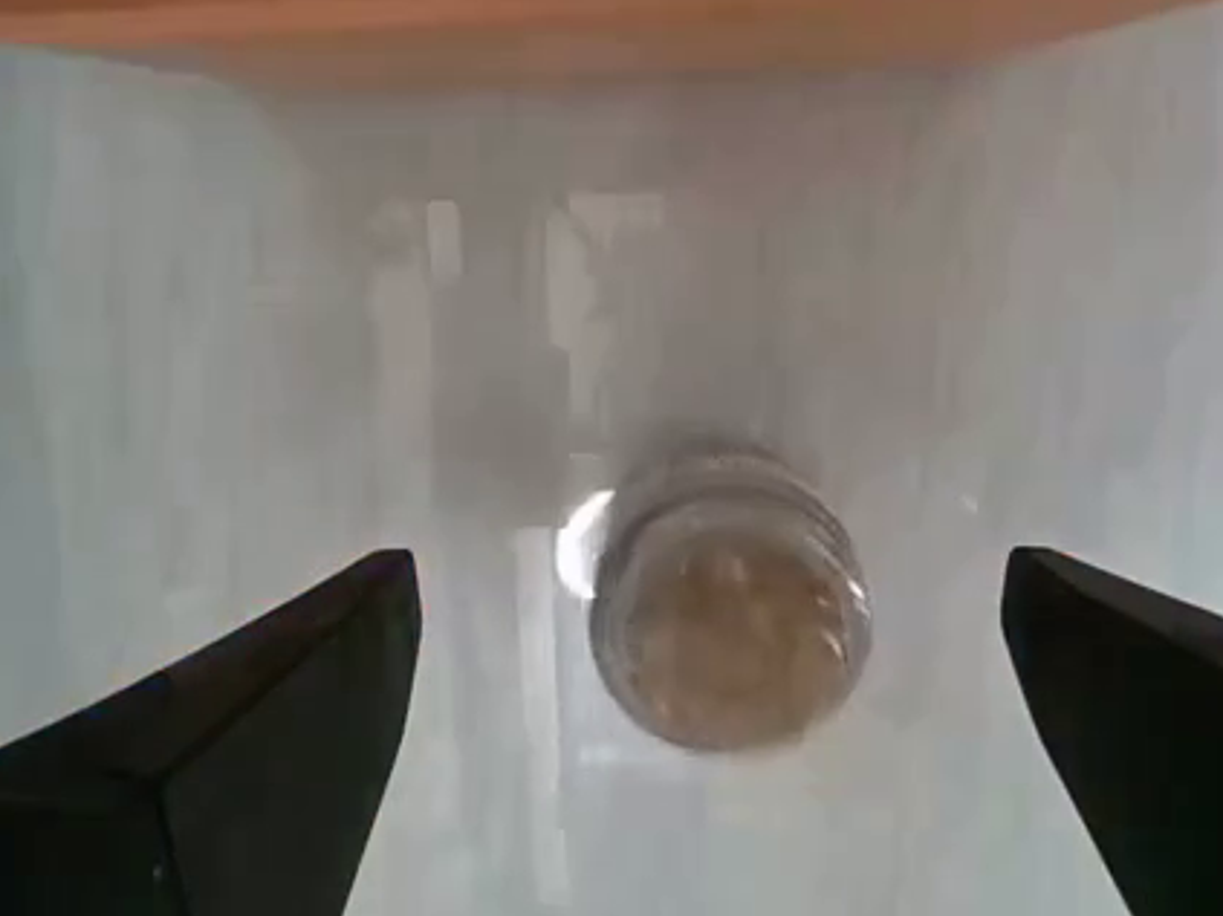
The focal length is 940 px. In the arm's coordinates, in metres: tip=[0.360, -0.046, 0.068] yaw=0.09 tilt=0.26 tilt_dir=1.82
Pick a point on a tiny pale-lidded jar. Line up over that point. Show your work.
Tiny pale-lidded jar: pixel (724, 599)
Spot straight below the gripper: (707, 488)
Gap right in the image ≈ 0.002 m
Gap up in the image ≈ -0.012 m
Image right, in the arm's axes = (cos(yaw), sin(yaw)) = (cos(0.09), sin(0.09)) = (0.996, 0.090)
Image up, in the arm's axes = (-sin(yaw), cos(yaw)) = (-0.090, 0.996)
Move = gap right × image right + gap up × image up = 0.002 × (0.996, 0.090) + (-0.012) × (-0.090, 0.996) = (0.003, -0.012) m
New position = tip + move = (0.360, -0.046) + (0.003, -0.012) = (0.363, -0.058) m
Distance to move = √(0.003² + (-0.012)²) = 0.012 m
Lined up to begin with (within 0.02 m)? 0.012 < 0.02, so yes
